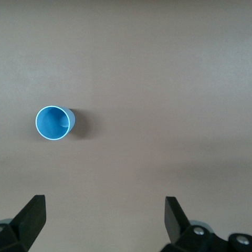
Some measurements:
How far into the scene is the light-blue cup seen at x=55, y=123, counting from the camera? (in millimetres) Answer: Roughly 545mm.
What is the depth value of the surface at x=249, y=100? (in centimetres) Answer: Maybe 55.5cm.
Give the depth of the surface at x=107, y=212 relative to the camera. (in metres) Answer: The surface at x=107, y=212 sits about 0.594m away.
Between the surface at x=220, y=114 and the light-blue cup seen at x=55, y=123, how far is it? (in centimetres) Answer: Approximately 44.9cm.
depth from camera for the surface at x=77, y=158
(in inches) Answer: Roughly 22.5in.
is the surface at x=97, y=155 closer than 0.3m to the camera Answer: Nope
